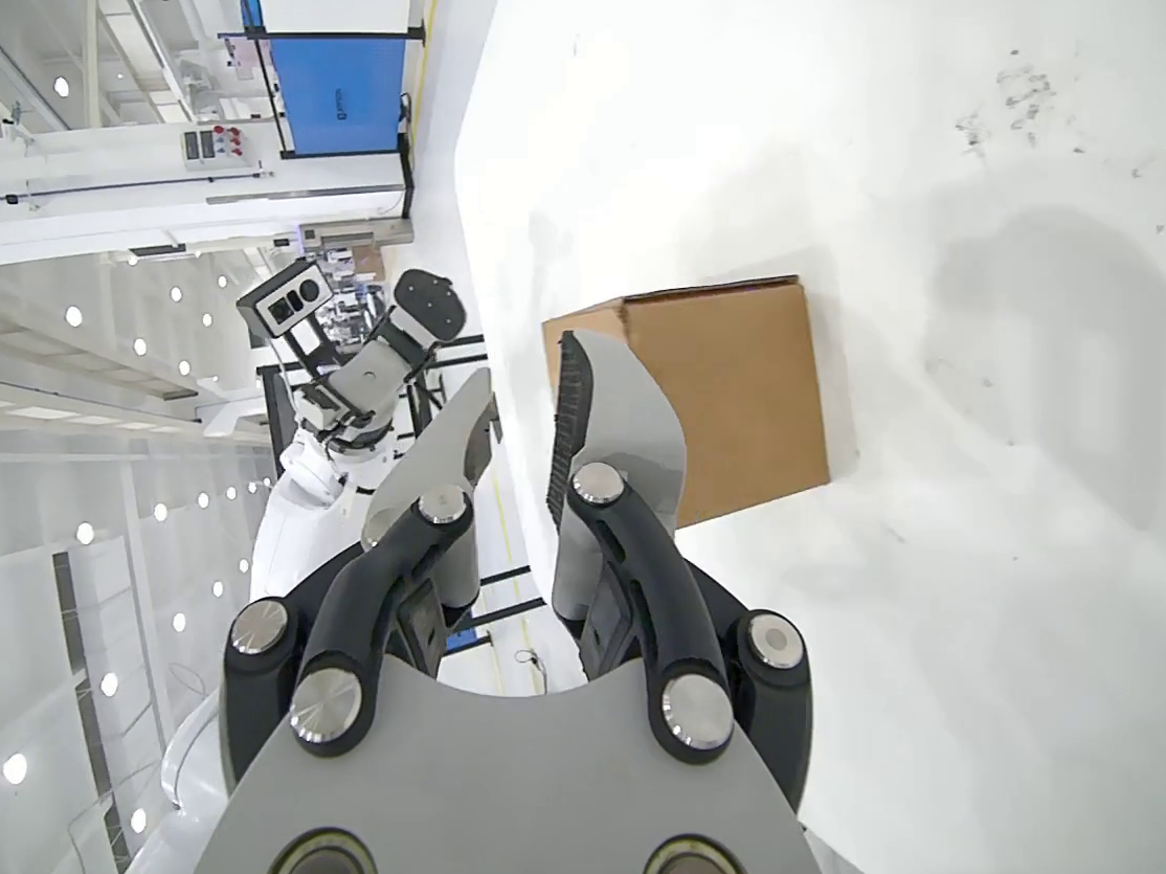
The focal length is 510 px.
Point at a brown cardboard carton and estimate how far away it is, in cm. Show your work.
Position in the image: (726, 352)
Opposite edges: (671, 291), (703, 520)
Span in pixels = sqrt((703 - 671)^2 + (520 - 291)^2) = 231 px
Physical span: about 8.5 cm
Depth = focal length * physical span / span in pixels = 510 * 8.5 / 231 = 18.8 cm
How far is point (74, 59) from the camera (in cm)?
406.4
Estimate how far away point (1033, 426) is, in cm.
12.6
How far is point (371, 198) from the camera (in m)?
4.081
